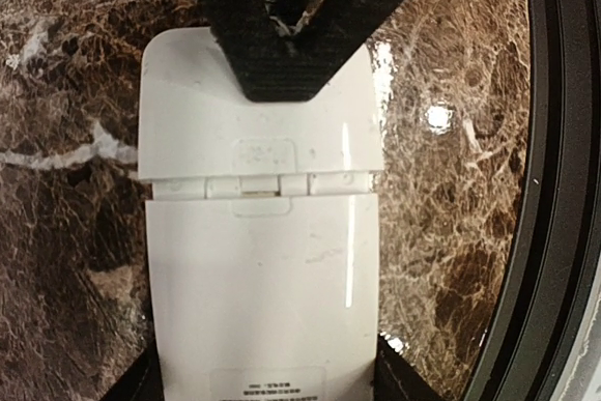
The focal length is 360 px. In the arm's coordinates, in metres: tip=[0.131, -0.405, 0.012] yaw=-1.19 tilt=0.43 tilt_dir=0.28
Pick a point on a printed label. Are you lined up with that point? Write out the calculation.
Printed label: at (264, 399)
Where the gripper would land: (269, 355)
Offset right in the image: about -0.002 m
Offset up in the image: about -0.003 m
Image right, in the arm's axes = (cos(yaw), sin(yaw)) = (cos(-1.19), sin(-1.19)) = (0.372, -0.928)
Image up, in the arm's axes = (-sin(yaw), cos(yaw)) = (0.928, 0.372)
Move = offset right * image right + offset up * image up = -0.002 * (0.372, -0.928) + (-0.003) * (0.928, 0.372) = (-0.004, 0.001) m
New position = tip + move = (0.131, -0.405) + (-0.004, 0.001) = (0.127, -0.404) m
Distance to move = sqrt((-0.004)^2 + 0.001^2) = 0.004 m
Lined up (within 0.02 m)? 0.004 < 0.02, so yes
